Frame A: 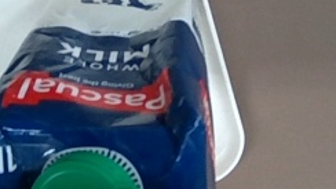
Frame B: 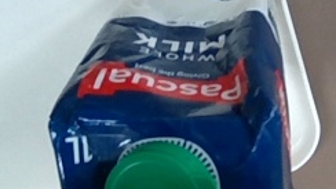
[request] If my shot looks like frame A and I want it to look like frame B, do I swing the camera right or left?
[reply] left
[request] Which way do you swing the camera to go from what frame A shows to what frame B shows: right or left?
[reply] left
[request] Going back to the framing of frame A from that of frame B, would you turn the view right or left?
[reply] right
